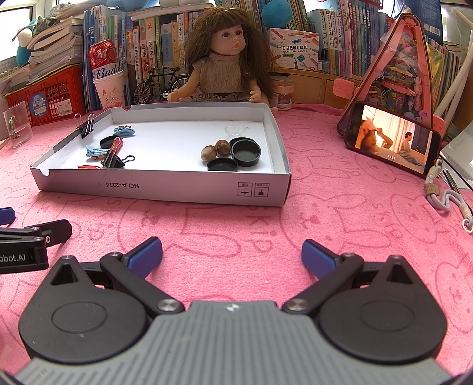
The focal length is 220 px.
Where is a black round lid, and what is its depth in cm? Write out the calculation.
Position in the image: (220, 163)
Edge pixels: (207, 164), (237, 164)
Span in the image = 237 − 207 = 30 px
Real span ≈ 3.3 cm
Distance = focal length × real span / span in the image = 220 × 3.3 / 30 = 24.2 cm
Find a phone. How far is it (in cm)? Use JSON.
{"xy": [380, 134], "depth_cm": 28.0}
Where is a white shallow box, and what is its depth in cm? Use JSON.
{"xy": [168, 142], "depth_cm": 30.1}
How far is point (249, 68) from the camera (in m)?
0.386
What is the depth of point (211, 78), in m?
0.399
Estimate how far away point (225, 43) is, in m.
0.344
